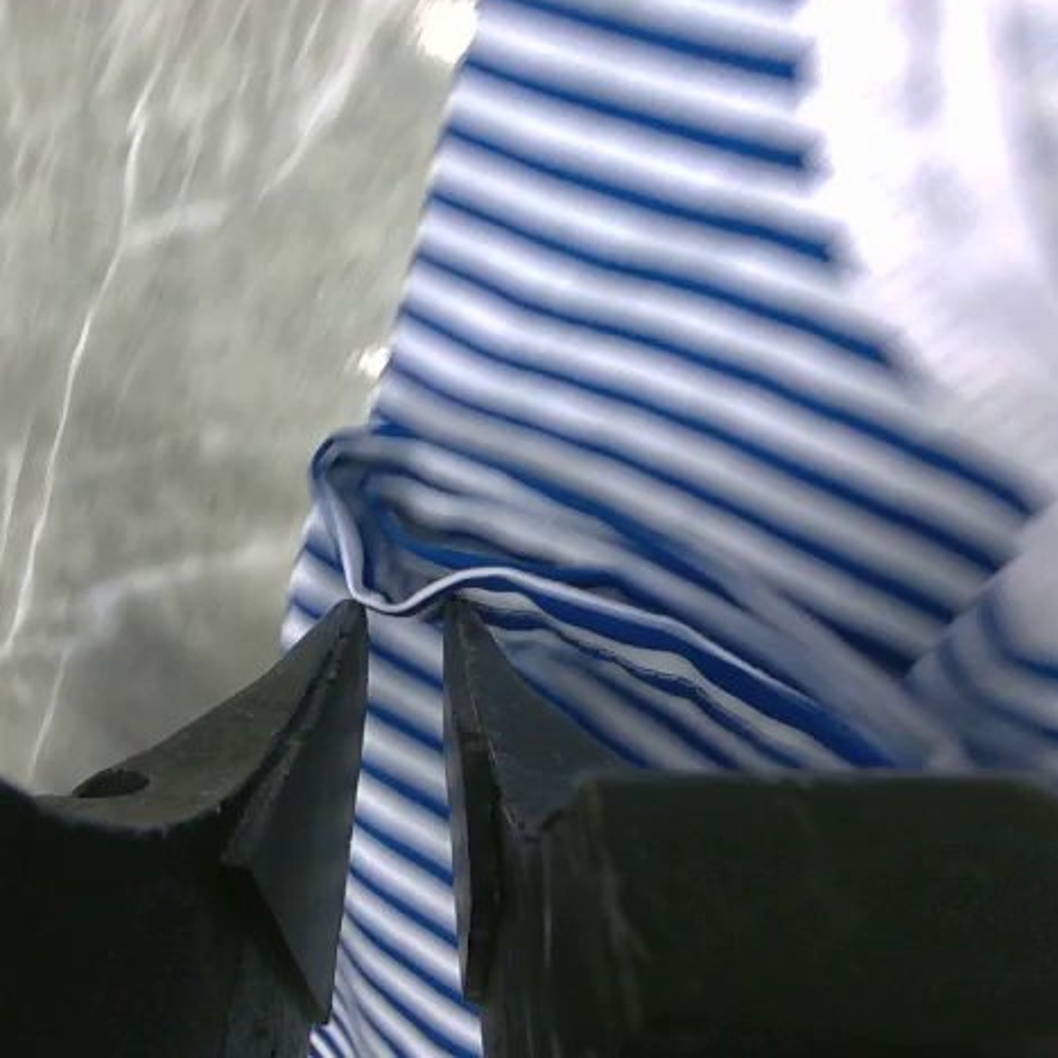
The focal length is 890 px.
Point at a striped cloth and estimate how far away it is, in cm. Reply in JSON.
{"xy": [645, 437], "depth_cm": 13.5}
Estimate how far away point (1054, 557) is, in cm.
10.7
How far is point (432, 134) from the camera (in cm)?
14.4
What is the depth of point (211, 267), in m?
0.175
